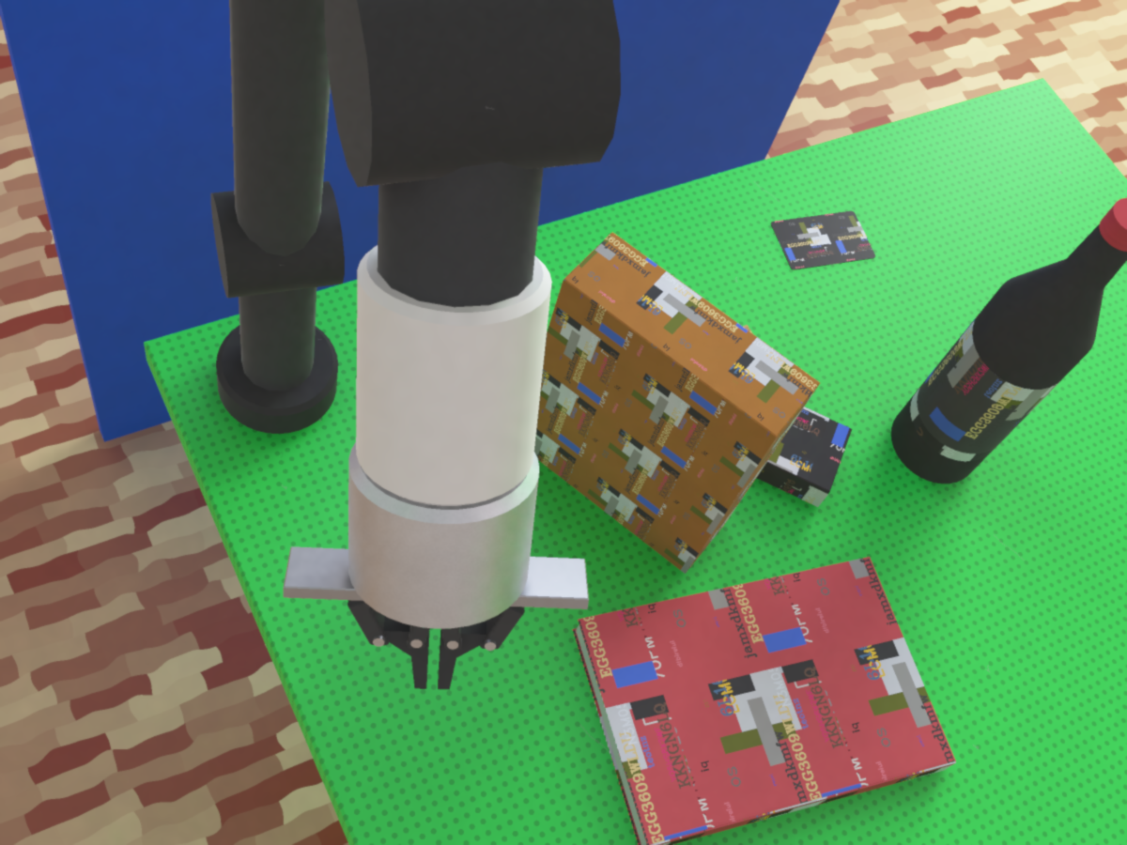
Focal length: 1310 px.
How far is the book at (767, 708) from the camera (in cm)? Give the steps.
True span ≈ 16.4 cm
Edge pixels: (734, 586), (795, 810)
Span in the image = √((795 - 734)² + (810 - 586)²) = 232 px
Distance = focal length × true span / span in the image = 1310 × 16.4 / 232 = 92.6 cm
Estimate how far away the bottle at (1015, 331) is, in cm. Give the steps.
True span ≈ 7.4 cm
Edge pixels: (987, 304), (1062, 377)
Span in the image = √((1062 - 987)² + (377 - 304)²) = 105 px
Distance = focal length × true span / span in the image = 1310 × 7.4 / 105 = 92.3 cm
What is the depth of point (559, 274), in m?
1.104
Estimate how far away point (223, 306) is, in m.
1.537
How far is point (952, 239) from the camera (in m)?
1.207
